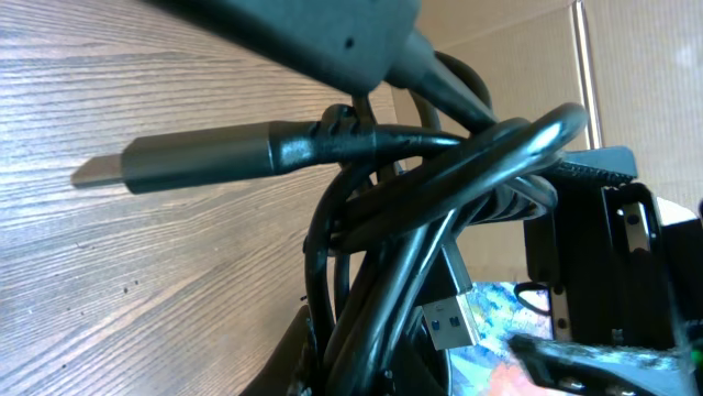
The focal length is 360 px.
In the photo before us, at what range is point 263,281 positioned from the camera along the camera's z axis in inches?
21.14

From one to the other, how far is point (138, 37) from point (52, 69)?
0.106 meters

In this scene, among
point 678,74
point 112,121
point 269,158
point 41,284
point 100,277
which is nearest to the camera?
point 269,158

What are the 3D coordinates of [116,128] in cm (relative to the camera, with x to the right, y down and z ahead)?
(-26.1, -7.8, 39.2)

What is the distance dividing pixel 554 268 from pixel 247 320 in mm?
419

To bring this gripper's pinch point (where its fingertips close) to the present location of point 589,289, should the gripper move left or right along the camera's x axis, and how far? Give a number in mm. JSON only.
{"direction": "right", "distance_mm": 138}

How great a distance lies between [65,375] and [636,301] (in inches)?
18.06

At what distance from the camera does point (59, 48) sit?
0.356 meters

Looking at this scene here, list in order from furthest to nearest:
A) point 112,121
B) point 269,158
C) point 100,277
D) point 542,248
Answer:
point 112,121, point 100,277, point 542,248, point 269,158

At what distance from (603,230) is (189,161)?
8.92 inches

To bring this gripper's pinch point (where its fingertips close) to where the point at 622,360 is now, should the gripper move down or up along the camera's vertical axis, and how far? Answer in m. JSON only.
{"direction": "down", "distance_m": 0.035}

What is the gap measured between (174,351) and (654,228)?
468 mm

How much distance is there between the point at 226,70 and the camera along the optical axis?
0.521 m

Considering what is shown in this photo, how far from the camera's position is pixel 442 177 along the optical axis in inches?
2.79

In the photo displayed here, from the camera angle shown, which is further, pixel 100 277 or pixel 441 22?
pixel 441 22

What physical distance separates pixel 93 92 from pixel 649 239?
49.2 centimetres

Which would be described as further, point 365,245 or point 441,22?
point 441,22

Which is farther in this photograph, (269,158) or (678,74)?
(678,74)

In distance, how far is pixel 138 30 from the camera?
422mm

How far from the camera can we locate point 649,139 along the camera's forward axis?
0.692 m

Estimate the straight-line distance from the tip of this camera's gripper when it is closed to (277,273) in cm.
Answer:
48.8

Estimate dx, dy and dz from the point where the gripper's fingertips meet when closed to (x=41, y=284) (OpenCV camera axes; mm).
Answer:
(-286, 45, 230)

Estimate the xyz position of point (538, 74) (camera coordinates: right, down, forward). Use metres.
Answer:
(0.403, -0.268, 0.767)

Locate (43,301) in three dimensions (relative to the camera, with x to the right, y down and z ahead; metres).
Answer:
(-0.285, 0.095, 0.326)

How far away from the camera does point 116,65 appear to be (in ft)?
1.307

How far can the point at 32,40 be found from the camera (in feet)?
1.112

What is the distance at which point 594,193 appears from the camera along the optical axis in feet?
0.689
